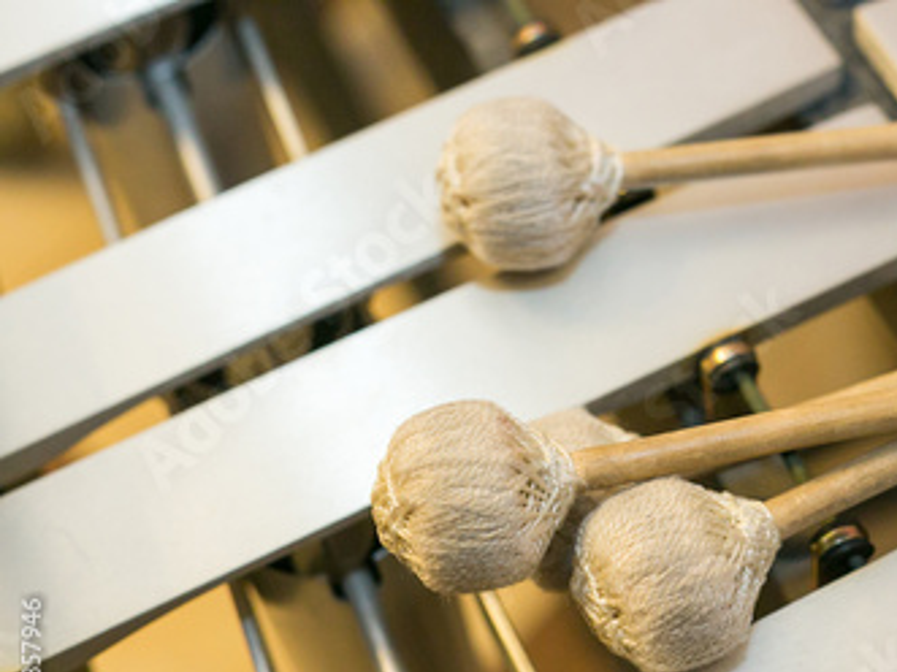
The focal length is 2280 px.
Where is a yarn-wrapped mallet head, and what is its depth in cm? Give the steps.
Location: (472, 497)
Endpoints: (372, 508), (578, 483)
Span in the image = sqrt((578 - 372)**2 + (508 - 483)**2) = 208 px
Actual span ~ 3.5 cm
Depth = focal length * actual span / span in the image = 2280 * 3.5 / 208 = 38.4 cm
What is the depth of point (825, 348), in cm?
49.0
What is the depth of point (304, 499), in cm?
42.6
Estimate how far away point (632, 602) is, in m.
0.388
